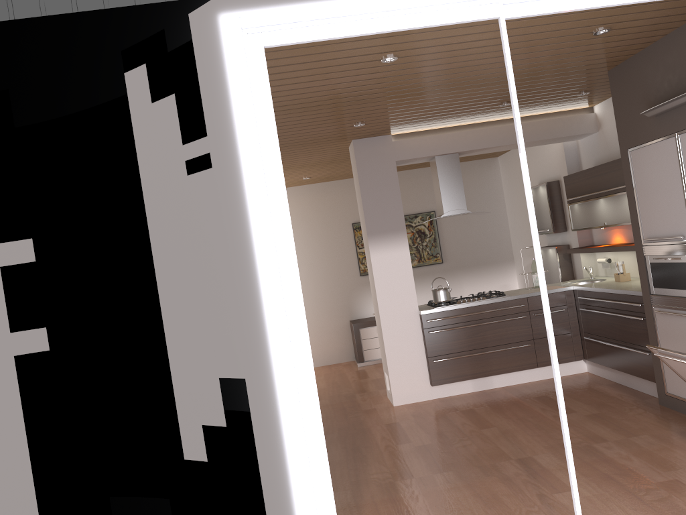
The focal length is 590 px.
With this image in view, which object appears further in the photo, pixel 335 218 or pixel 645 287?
pixel 335 218

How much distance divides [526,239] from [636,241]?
378cm

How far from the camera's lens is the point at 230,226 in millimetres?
2434

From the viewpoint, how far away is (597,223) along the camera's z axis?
5.86 metres

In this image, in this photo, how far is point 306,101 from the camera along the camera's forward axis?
14.0 ft

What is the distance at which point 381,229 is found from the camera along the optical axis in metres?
5.96

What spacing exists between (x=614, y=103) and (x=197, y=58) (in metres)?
3.62

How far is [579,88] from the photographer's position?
5.21 metres

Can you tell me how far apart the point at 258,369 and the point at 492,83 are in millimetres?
3163

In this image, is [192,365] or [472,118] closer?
[192,365]

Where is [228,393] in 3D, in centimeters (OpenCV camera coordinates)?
(-47, 56, 243)

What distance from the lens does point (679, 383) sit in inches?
176

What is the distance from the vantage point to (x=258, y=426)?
2.43 meters

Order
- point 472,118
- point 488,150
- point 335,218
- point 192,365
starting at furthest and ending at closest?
point 335,218, point 488,150, point 472,118, point 192,365

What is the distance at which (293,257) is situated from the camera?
2.48 m

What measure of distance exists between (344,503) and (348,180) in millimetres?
5777

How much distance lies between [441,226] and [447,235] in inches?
6.0

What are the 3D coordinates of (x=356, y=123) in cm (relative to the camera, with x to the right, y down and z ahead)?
(12, -118, 524)

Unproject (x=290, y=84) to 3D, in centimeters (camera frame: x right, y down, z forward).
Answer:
(-34, -111, 381)

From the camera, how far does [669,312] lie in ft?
14.6

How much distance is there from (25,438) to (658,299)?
14.2 ft

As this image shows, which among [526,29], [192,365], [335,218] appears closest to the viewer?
[192,365]

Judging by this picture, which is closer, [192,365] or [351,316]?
[192,365]
